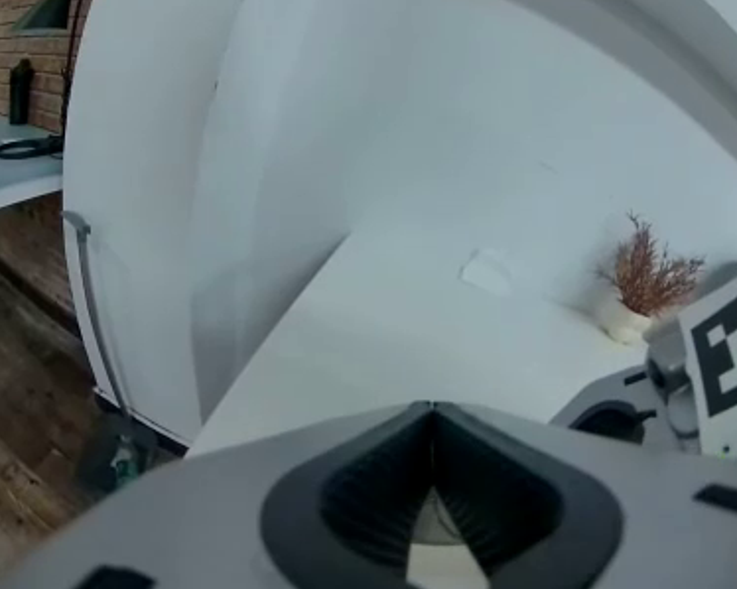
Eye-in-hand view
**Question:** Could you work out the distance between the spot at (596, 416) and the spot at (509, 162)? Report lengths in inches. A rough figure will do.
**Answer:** 20 inches

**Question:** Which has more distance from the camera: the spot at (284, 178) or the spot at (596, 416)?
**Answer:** the spot at (284, 178)

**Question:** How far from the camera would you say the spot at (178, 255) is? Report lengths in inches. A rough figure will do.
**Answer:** 20 inches

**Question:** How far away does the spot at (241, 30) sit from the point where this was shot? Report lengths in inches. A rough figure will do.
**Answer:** 13 inches

